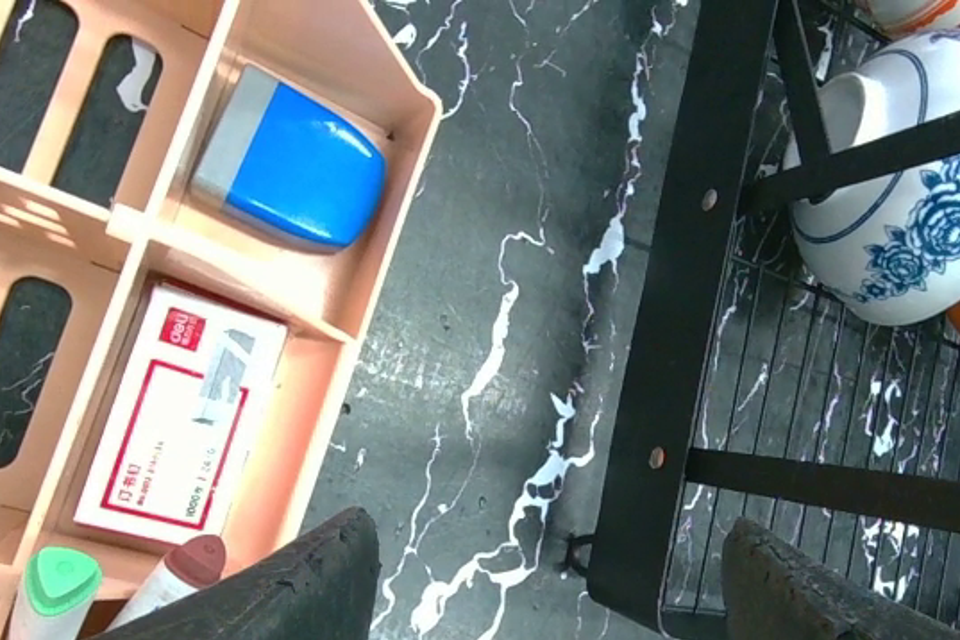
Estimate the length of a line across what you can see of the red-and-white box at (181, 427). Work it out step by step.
Physical size ≈ 6.8 cm
Edge pixels: (143, 537), (224, 304)
Size in pixels = √((224 − 143)² + (537 − 304)²) = 247 px
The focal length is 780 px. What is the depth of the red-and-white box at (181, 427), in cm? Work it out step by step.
Depth = focal length × physical size / size in pixels = 780 × 6.8 / 247 = 21.5 cm
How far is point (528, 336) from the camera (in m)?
0.309
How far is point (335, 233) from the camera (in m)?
0.249
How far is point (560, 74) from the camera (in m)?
0.309
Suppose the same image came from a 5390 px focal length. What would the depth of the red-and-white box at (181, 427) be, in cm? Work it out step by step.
Depth = focal length × physical size / size in pixels = 5390 × 6.8 / 247 = 148.4 cm
